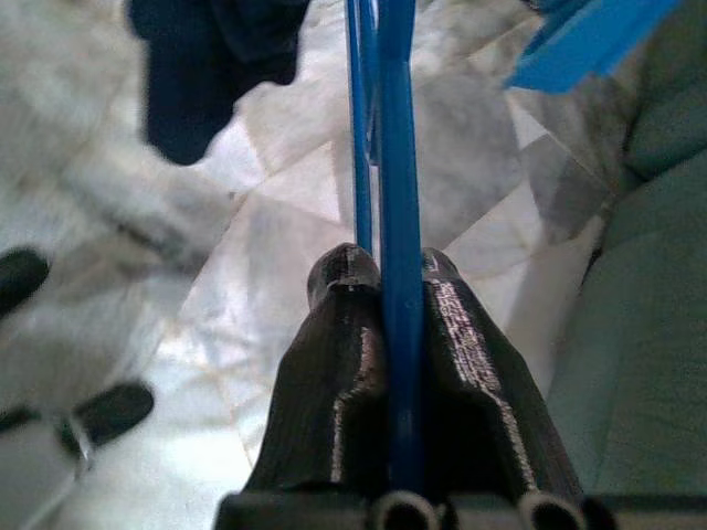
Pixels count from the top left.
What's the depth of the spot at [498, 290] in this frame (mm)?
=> 860 mm.
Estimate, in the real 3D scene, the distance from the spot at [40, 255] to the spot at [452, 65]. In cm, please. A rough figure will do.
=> 83 cm.
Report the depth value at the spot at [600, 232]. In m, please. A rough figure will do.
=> 0.95 m.
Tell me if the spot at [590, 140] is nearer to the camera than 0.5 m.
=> No.
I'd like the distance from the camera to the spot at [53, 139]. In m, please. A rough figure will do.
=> 0.68 m.
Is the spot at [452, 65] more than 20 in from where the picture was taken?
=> Yes.
